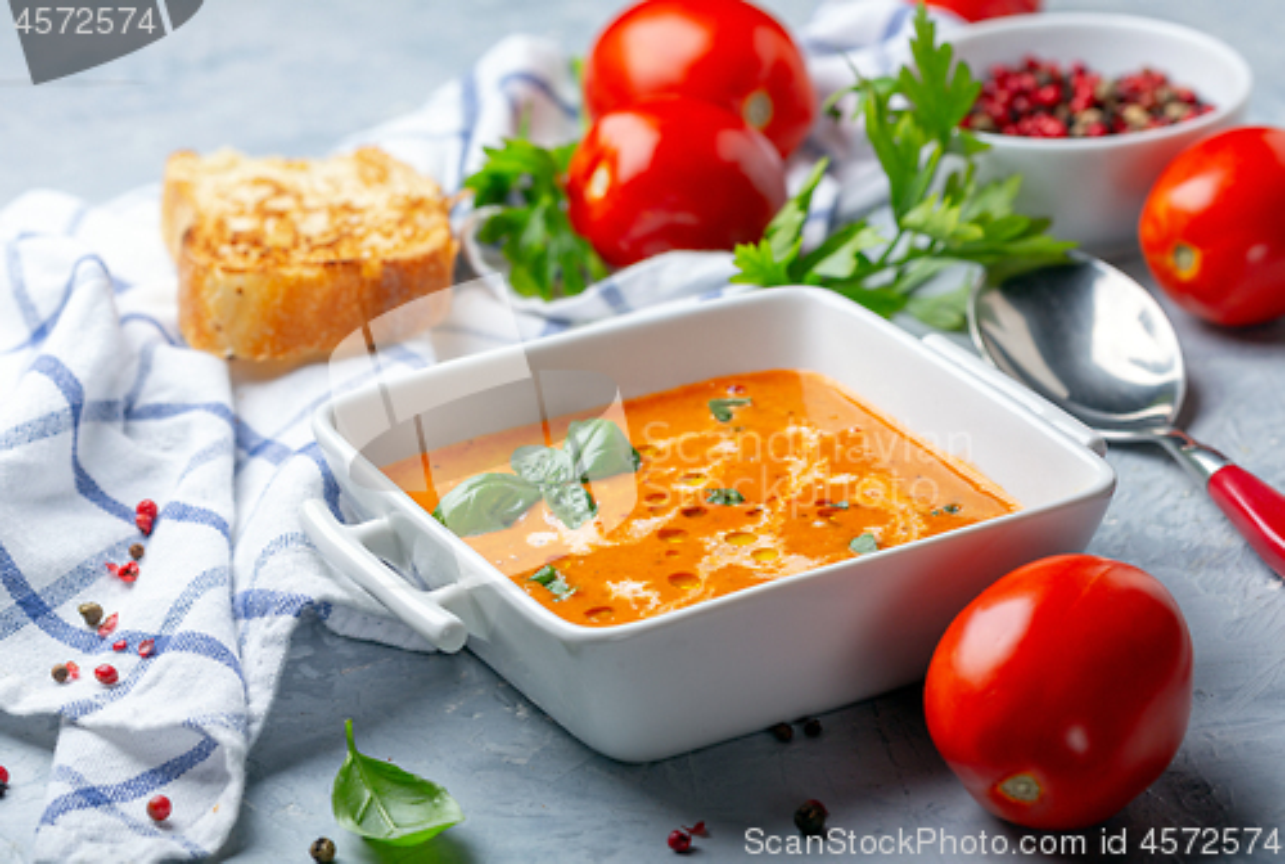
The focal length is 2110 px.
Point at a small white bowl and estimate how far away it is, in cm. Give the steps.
Position in the image: (1116, 160)
Edges: (985, 178), (1222, 42)
Size in the image = sqrt((1222 - 985)**2 + (178 - 42)**2) = 273 px
Actual size ~ 8.6 cm
Depth = focal length * actual size / size in the image = 2110 * 8.6 / 273 = 66.5 cm
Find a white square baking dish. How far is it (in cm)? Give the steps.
Position in the image: (736, 628)
Edges: (312, 536), (1106, 505)
Size in the image = sqrt((1106 - 312)**2 + (536 - 505)**2) = 795 px
Actual size ~ 17.8 cm
Depth = focal length * actual size / size in the image = 2110 * 17.8 / 795 = 47.2 cm
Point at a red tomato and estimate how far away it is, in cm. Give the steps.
Position in the image: (1062, 690)
Edges: (977, 801), (1152, 579)
Size in the image = sqrt((1152 - 977)**2 + (801 - 579)**2) = 283 px
Actual size ~ 5.8 cm
Depth = focal length * actual size / size in the image = 2110 * 5.8 / 283 = 43.2 cm
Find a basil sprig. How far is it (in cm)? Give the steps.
Position in the image: (540, 482)
Edges: (438, 520), (630, 446)
Size in the image = sqrt((630 - 438)**2 + (520 - 446)**2) = 206 px
Actual size ~ 5.0 cm
Depth = focal length * actual size / size in the image = 2110 * 5.0 / 206 = 51.2 cm
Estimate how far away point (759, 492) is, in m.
0.50
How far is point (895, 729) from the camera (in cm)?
47.3
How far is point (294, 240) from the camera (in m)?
0.64
